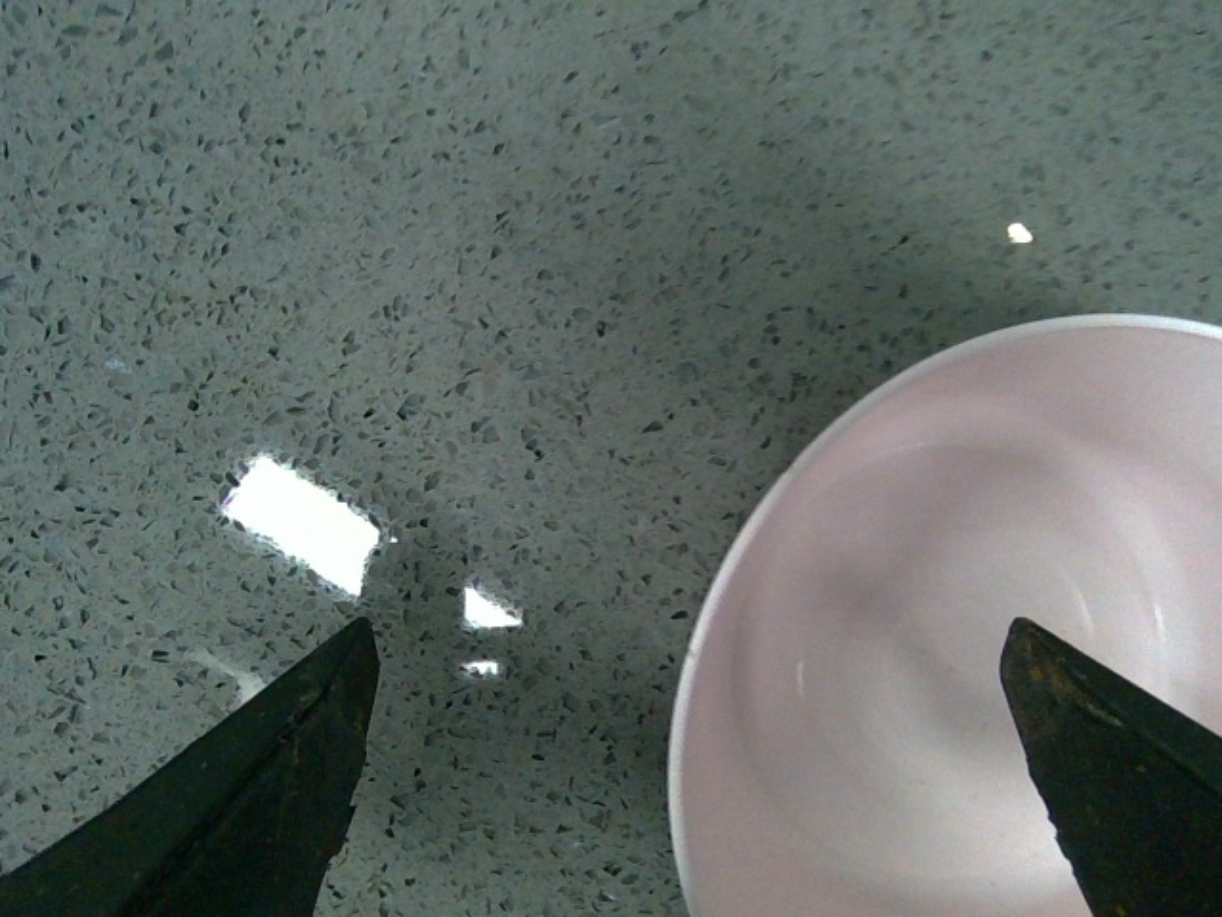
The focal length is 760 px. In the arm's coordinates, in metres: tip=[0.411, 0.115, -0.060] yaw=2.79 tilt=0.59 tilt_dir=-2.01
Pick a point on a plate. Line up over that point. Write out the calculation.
Plate: at (1033, 476)
Going straight down, the gripper lands at: (644, 608)
Error right in the image ≈ 0.068 m
Error up in the image ≈ 0.024 m
Image right, in the arm's axes = (cos(yaw), sin(yaw)) = (cos(2.79), sin(2.79)) = (-0.939, 0.344)
Image up, in the arm's axes = (-sin(yaw), cos(yaw)) = (-0.344, -0.939)
Move = error right * image right + error up * image up = 0.068 * (-0.939, 0.344) + 0.024 * (-0.344, -0.939) = (-0.072, 0.001) m
New position = tip + move = (0.411, 0.115) + (-0.072, 0.001) = (0.339, 0.116) m
Length of the move = sqrt((-0.072)^2 + 0.001^2) = 0.072 m
Lined up before moving (within 0.02 m)? 0.072 >= 0.02, so no
